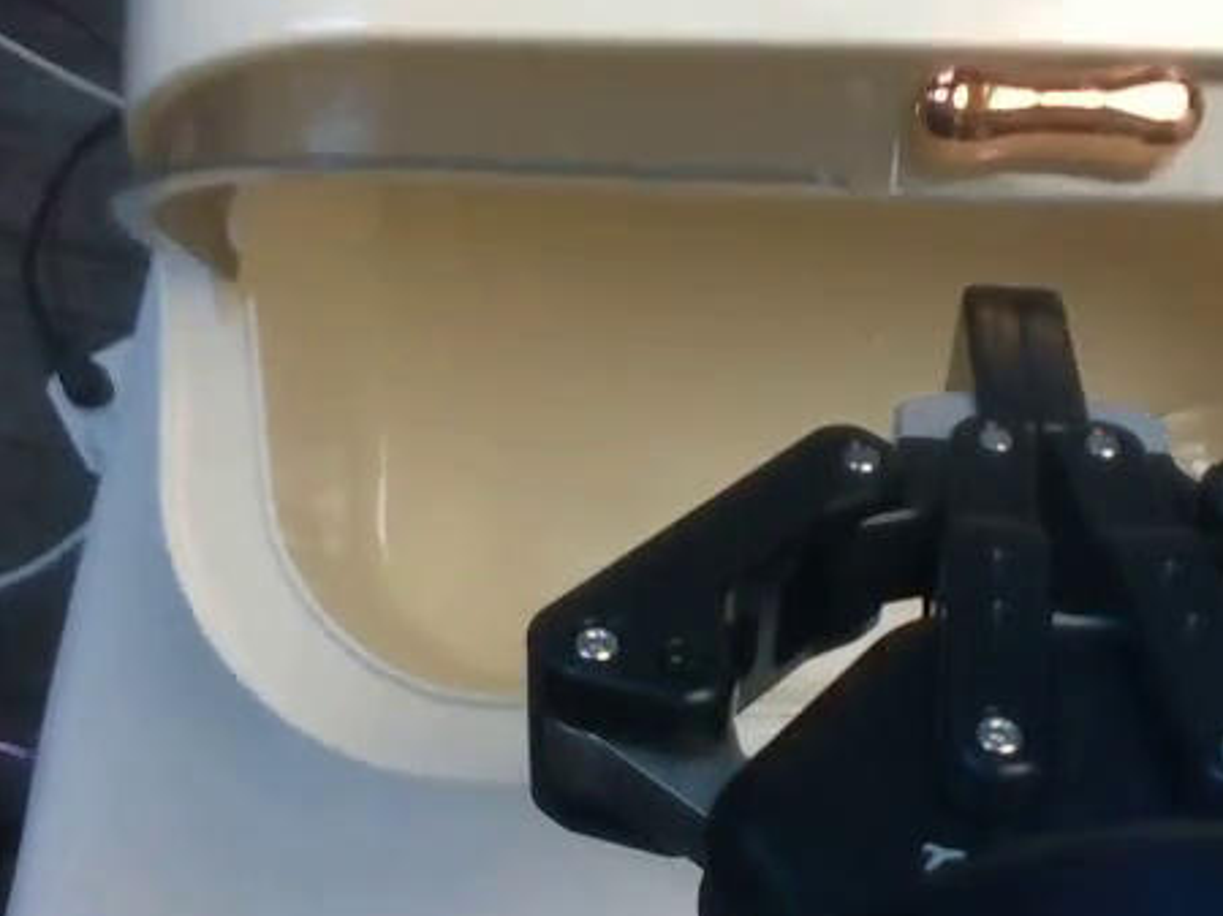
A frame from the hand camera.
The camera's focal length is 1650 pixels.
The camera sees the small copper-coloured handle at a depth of 25.9 centimetres.
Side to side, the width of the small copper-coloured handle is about 1.5 centimetres.
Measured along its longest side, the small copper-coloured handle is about 4.4 centimetres.
